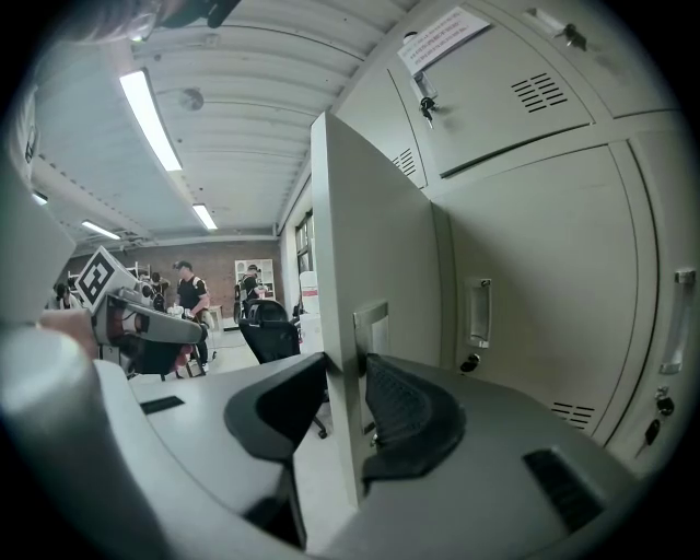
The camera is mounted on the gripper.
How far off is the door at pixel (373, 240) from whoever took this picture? The door at pixel (373, 240) sits about 117 mm away.
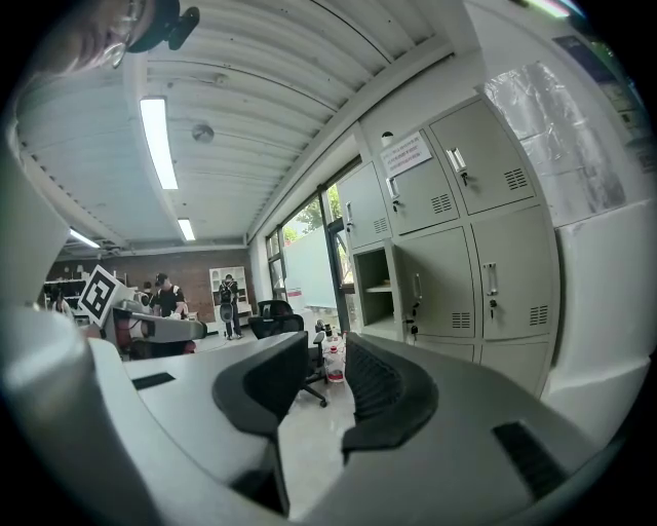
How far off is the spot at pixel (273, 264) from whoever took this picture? The spot at pixel (273, 264) sits about 4158 mm away.
